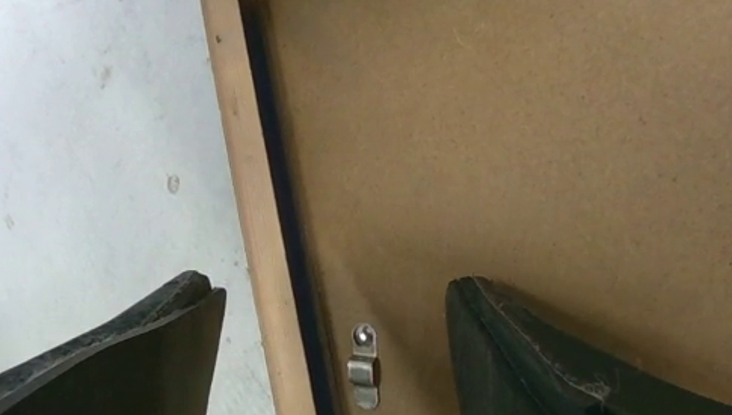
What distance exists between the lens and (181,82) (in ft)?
0.737

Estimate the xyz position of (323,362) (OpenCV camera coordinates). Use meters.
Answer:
(-0.012, 0.044, 0.185)

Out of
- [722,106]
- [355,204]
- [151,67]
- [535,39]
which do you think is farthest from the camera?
[151,67]

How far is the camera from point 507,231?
0.491 ft

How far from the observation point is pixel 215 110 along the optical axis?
0.215 meters

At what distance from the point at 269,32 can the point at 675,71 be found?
0.112 m

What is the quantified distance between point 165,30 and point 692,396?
20.4 cm

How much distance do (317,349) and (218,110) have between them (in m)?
0.085

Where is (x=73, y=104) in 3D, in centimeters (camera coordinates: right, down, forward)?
(-12.1, -4.3, 26.7)

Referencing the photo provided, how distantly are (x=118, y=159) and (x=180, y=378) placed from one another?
0.154 m

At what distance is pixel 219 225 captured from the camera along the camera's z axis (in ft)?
0.710

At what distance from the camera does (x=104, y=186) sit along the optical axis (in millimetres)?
256

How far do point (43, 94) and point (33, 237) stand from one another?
0.065 meters

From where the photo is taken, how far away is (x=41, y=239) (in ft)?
0.943

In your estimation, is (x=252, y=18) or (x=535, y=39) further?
(x=252, y=18)

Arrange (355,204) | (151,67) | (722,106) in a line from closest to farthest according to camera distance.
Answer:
(722,106) → (355,204) → (151,67)

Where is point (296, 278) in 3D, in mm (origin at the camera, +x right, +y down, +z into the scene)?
(-20, 20, 187)

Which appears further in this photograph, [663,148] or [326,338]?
[326,338]

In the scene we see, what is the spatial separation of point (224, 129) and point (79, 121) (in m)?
0.098

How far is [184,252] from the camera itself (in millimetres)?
228

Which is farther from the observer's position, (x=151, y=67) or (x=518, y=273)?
(x=151, y=67)

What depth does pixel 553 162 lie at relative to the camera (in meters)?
0.142

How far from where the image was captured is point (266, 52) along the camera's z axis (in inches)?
7.56
